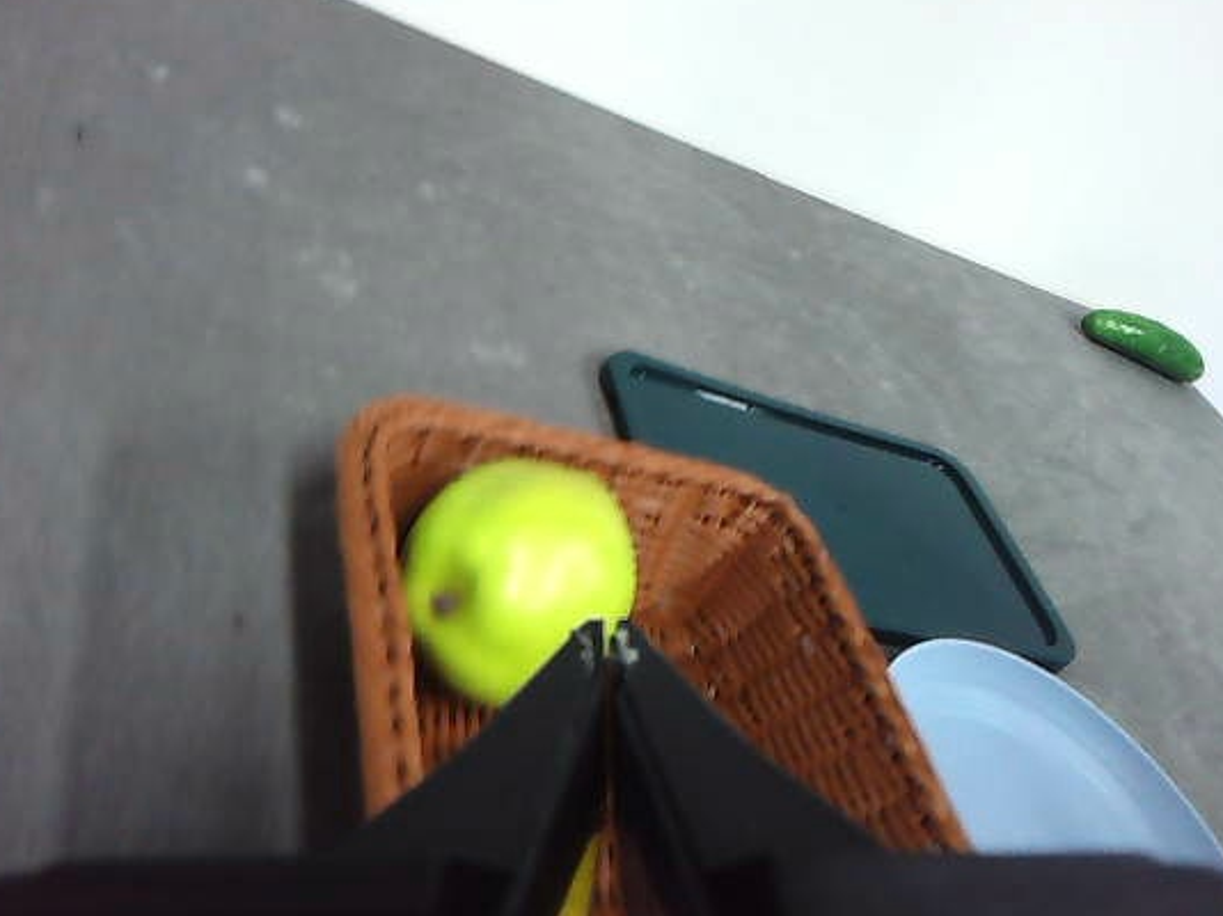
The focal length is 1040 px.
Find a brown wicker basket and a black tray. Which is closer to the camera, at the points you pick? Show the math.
Brown wicker basket: pixel (745, 603), depth ~ 40.9 cm
Black tray: pixel (935, 569), depth ~ 56.3 cm
Comparison: 40.9 < 56.3
Closer: brown wicker basket
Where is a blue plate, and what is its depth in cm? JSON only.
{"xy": [1040, 775], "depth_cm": 47.9}
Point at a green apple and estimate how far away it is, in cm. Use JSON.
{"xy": [523, 553], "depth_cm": 29.5}
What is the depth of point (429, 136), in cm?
63.7
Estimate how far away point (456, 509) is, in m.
0.304
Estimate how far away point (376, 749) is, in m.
0.246
